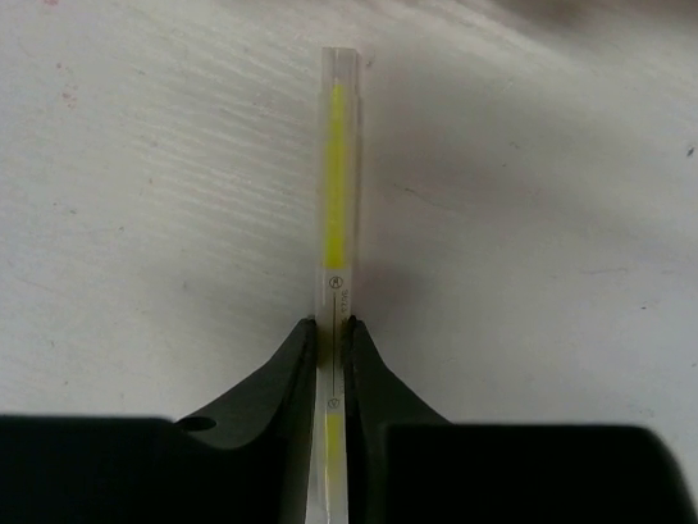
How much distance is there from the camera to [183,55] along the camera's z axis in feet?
0.40

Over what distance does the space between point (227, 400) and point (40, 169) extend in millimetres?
94

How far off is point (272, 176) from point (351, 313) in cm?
4.5

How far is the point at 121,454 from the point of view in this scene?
35mm

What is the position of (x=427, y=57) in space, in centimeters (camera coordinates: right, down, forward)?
(1.8, -4.8, 11.9)

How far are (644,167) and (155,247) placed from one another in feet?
0.43

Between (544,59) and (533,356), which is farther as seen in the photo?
(533,356)

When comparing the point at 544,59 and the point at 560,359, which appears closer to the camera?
the point at 544,59

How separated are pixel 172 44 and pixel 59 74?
0.03 metres

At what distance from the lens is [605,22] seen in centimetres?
11.4

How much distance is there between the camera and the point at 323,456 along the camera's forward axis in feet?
0.55

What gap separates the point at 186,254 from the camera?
0.14 metres

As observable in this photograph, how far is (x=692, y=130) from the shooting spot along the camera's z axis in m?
0.12

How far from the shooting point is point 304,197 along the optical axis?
13.5cm

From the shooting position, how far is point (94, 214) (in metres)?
0.14

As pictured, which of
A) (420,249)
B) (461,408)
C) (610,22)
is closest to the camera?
(610,22)

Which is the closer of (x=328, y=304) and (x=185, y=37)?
(x=185, y=37)

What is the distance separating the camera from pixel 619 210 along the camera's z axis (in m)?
0.13

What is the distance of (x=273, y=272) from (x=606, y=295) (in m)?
0.10

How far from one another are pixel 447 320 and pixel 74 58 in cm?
12.0

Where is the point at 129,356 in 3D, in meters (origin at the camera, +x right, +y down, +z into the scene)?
(-0.070, 0.030, 0.159)

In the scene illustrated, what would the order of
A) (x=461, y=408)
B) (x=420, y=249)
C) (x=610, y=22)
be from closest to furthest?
(x=610, y=22)
(x=420, y=249)
(x=461, y=408)

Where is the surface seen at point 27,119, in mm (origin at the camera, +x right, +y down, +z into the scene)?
(-84, -37, 131)
